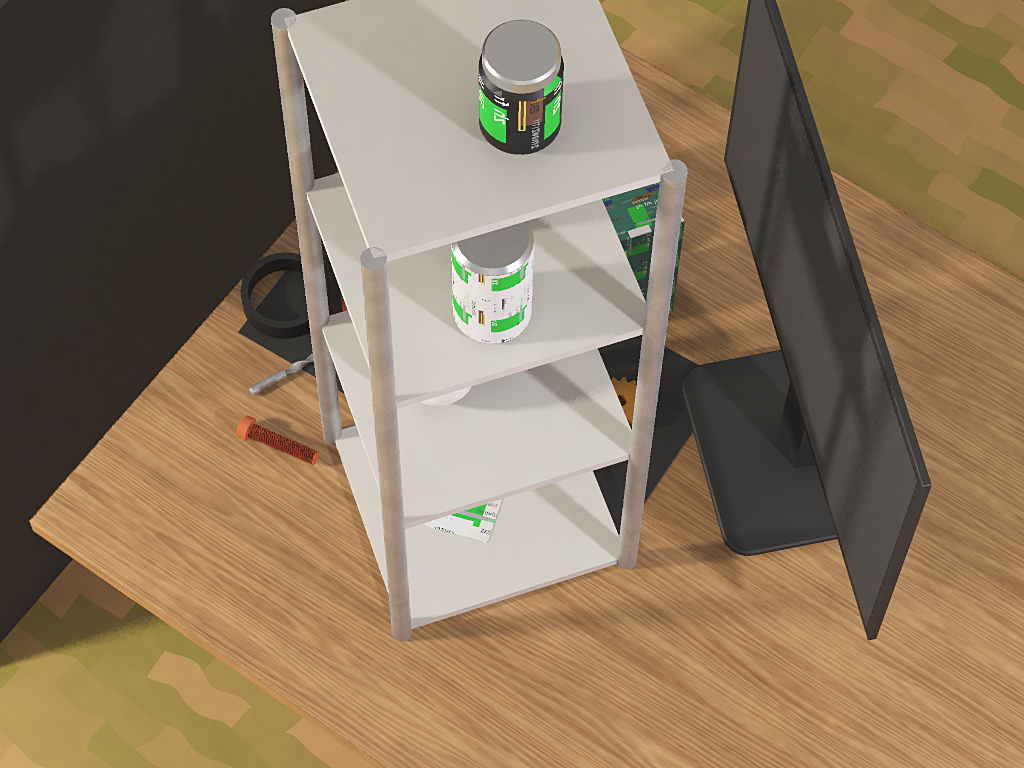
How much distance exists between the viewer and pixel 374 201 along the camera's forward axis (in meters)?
1.910

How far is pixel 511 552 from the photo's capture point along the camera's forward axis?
2564 millimetres

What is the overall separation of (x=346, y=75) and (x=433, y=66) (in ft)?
0.221

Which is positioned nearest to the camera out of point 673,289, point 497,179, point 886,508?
point 497,179

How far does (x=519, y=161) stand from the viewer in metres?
1.927

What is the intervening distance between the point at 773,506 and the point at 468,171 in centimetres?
78.6

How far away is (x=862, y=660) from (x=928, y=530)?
16.1 centimetres

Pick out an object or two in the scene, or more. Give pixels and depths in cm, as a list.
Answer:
- jar (520, 87): 184.8 cm

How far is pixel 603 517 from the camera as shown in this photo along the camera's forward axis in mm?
2583

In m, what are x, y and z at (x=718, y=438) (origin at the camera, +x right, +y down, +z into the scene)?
(0.213, 0.056, 2.626)

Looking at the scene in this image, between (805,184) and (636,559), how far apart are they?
1.531ft

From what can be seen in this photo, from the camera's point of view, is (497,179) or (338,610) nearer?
(497,179)

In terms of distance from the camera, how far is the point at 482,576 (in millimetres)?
2552

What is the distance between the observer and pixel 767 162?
243.1 centimetres

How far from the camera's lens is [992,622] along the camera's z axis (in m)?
2.546

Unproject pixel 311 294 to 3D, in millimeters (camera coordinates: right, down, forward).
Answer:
(-185, -83, 2352)

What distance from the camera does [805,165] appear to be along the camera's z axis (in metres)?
2.282

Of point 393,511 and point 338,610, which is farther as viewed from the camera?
point 338,610
